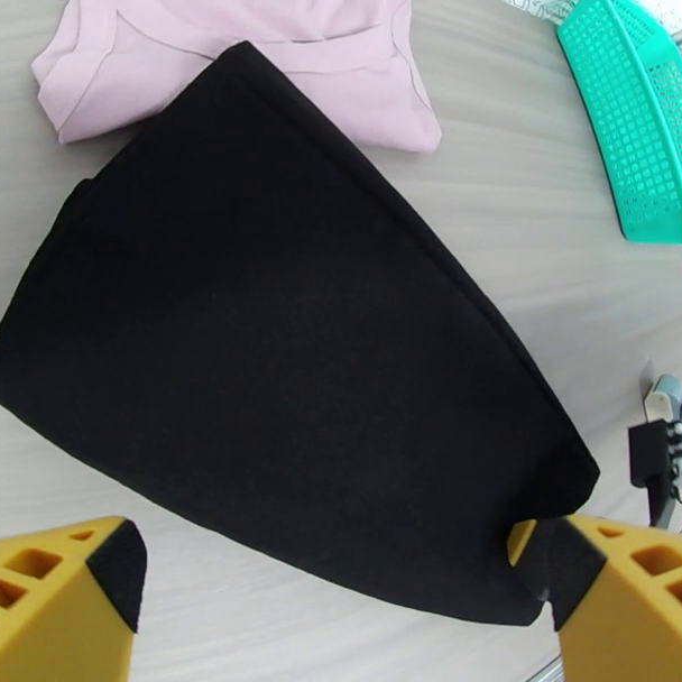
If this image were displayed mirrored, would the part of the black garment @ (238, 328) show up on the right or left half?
Right
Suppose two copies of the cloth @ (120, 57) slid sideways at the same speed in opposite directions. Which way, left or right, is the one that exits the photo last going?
Right
